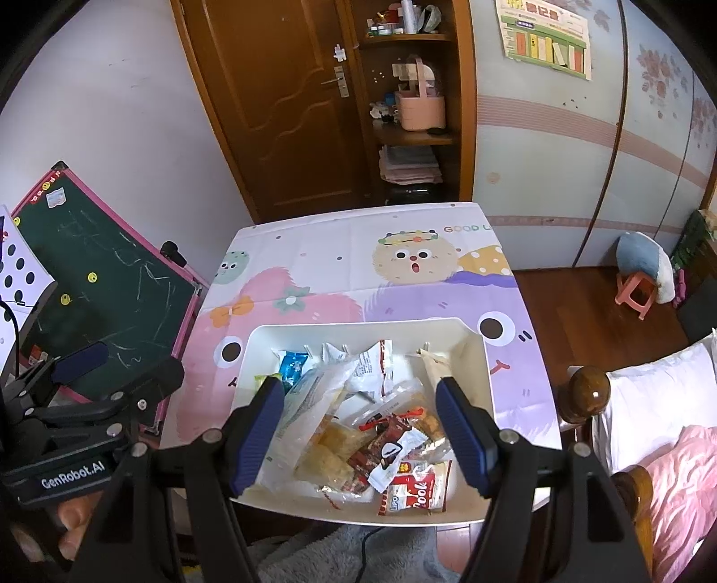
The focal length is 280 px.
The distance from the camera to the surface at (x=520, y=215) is 101.9 centimeters.
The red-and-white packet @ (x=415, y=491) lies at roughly 25.1 centimeters from the camera.
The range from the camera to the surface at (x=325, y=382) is 30.4 centimeters.
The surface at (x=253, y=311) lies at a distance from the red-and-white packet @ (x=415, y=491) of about 42.7 centimeters.
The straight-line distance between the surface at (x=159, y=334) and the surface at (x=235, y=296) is 32.2 centimeters.
